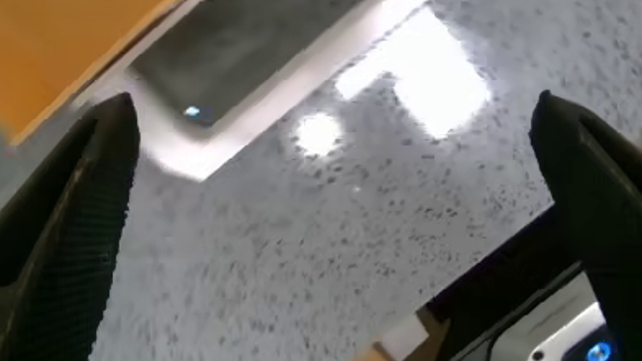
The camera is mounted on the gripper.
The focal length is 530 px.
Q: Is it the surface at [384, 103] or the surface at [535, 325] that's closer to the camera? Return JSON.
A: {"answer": "surface at [384, 103]"}
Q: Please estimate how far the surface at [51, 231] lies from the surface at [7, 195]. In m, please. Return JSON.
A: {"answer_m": 0.180}
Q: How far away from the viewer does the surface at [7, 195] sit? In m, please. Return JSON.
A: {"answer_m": 0.229}
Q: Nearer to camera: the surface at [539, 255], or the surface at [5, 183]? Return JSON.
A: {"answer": "surface at [5, 183]"}
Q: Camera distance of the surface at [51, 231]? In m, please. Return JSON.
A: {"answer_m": 0.079}
